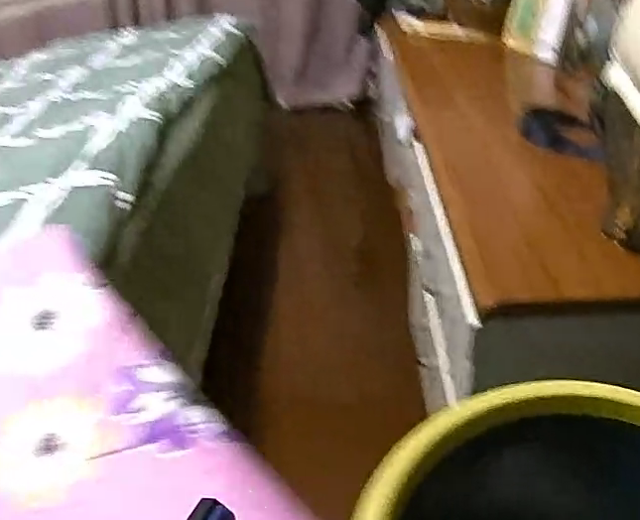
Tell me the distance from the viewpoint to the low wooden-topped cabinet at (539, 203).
78 centimeters
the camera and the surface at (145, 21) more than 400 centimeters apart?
No
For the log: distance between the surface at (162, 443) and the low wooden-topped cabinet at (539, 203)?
66 centimeters
